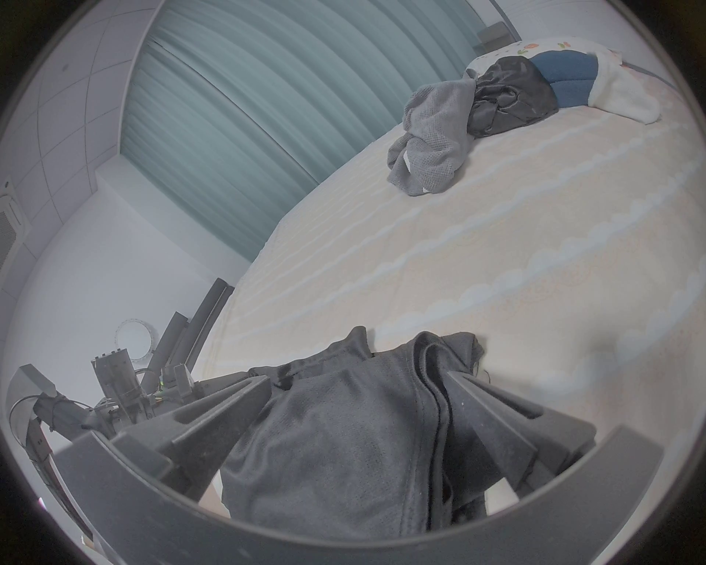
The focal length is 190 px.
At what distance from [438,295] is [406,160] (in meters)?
0.25

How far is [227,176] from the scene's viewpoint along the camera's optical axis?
149.0 cm

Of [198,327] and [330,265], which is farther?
[198,327]

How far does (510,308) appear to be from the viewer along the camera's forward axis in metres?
0.10

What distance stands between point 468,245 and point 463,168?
0.15 meters

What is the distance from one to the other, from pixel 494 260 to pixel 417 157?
0.18m

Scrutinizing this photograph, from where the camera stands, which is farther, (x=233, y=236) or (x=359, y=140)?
(x=233, y=236)

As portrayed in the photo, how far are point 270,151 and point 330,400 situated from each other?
1.78 m

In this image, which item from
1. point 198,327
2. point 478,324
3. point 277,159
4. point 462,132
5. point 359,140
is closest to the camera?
point 478,324

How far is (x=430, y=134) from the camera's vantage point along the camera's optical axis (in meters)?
0.20

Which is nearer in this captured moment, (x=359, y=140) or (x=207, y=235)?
(x=359, y=140)

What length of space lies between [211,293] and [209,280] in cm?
25.3

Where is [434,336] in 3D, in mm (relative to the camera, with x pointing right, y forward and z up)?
(53, 115, -34)

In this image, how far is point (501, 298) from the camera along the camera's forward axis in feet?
0.37

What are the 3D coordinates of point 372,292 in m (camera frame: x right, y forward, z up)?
(0.022, 0.208, -0.011)

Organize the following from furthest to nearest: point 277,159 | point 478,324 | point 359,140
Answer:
1. point 277,159
2. point 359,140
3. point 478,324

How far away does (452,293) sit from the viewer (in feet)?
0.46

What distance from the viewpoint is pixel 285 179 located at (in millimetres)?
1495

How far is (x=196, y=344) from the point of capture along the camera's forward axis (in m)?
1.71

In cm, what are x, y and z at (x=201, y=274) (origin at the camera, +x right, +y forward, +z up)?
(-194.6, 206.5, 10.2)

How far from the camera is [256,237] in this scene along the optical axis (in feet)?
6.81

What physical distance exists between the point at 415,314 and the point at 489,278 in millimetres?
66

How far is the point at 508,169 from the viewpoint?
0.16 meters
